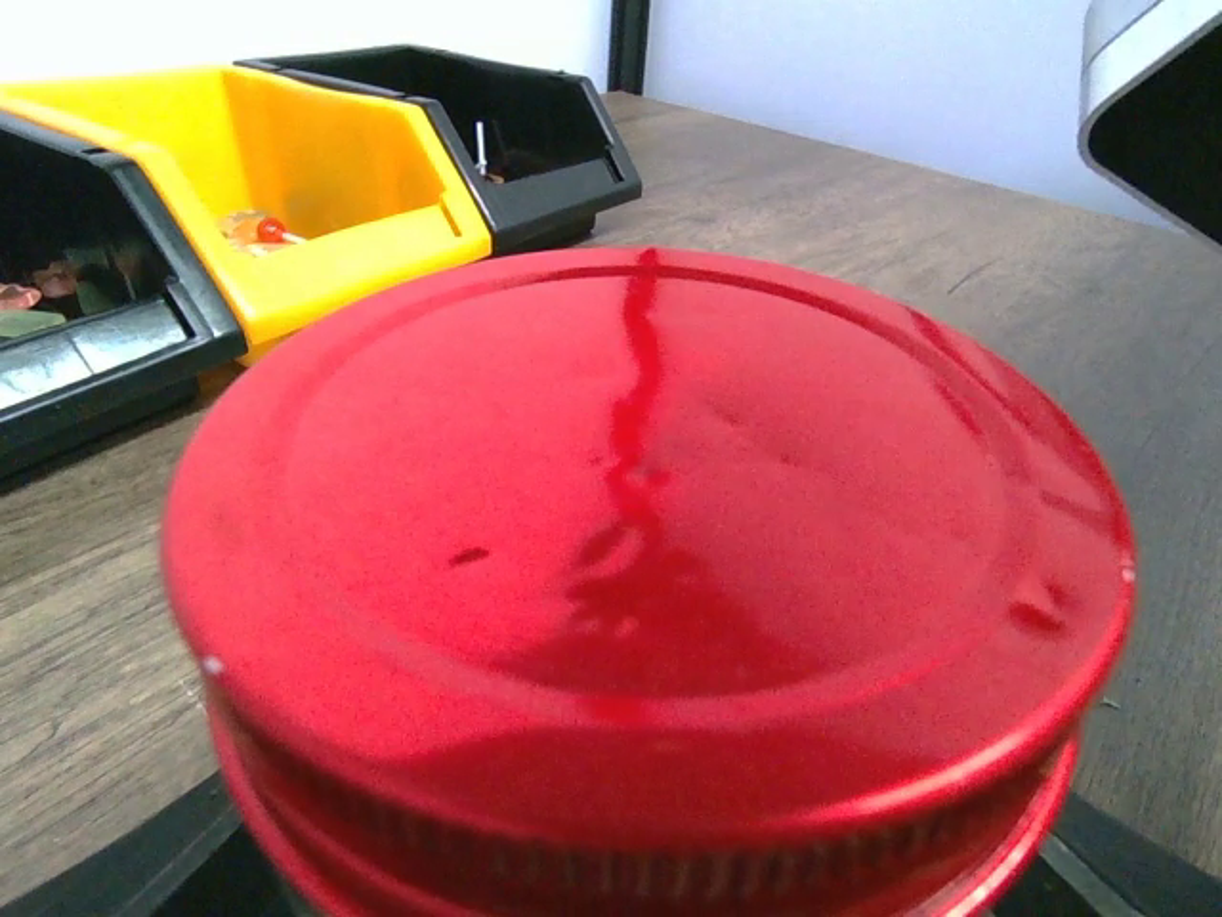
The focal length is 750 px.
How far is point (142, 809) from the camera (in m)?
0.14
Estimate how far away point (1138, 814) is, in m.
0.15
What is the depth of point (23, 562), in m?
0.18
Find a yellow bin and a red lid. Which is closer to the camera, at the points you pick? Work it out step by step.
Yellow bin: pixel (354, 170), depth: about 35.4 cm
Red lid: pixel (613, 549), depth: about 5.2 cm
Compare the depths: 5.2 < 35.4
Closer to the camera: red lid
